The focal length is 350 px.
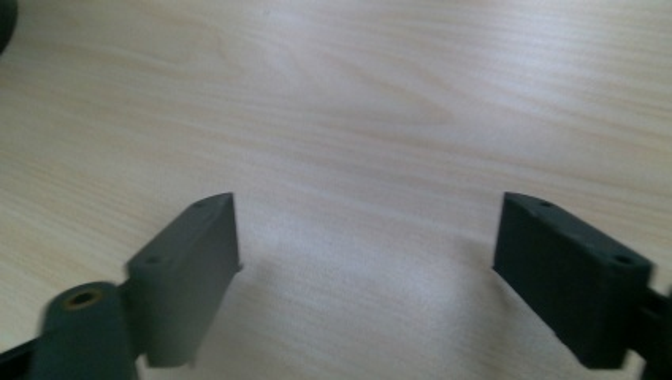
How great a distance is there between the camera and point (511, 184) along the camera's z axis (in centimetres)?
13.5

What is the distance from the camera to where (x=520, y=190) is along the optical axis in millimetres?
134

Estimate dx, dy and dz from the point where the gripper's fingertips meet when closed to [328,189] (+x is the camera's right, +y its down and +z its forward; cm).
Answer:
(-1.1, -0.7, 2.6)

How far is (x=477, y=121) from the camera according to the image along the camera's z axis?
147 millimetres

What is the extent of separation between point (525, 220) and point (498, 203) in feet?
0.169

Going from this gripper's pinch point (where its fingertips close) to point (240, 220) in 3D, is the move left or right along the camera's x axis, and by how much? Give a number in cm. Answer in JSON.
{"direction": "left", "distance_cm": 4.7}

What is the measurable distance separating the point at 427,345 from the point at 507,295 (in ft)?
0.110

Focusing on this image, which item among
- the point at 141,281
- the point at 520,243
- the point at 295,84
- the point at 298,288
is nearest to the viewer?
the point at 141,281

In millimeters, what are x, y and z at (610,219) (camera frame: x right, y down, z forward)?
(101, 11, 126)

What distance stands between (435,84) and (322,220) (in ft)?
0.267

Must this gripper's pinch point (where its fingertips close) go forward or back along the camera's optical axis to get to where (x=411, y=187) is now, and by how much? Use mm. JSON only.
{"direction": "forward", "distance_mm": 25}

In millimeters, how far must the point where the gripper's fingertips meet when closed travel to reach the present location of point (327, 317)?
40

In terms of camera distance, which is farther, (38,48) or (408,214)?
(38,48)

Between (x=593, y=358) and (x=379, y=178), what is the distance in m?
0.088

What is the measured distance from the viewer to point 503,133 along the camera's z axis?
14.4cm

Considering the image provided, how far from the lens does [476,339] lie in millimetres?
113

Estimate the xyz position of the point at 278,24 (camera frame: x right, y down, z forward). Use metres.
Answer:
(-0.029, -0.085, 0.176)

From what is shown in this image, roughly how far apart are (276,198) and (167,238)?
0.066 m

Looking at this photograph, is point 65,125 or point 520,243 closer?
point 520,243

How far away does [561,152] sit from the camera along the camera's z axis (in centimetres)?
13.8

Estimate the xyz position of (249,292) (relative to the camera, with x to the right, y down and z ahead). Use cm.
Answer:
(-3.1, 3.7, 12.4)

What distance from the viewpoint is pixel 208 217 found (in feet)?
0.273

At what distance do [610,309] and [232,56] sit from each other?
16.9 cm

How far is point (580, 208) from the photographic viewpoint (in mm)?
129

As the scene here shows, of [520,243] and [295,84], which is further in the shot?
[295,84]

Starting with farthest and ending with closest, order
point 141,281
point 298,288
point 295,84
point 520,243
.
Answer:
point 295,84 > point 298,288 > point 520,243 > point 141,281

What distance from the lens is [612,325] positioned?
65 millimetres
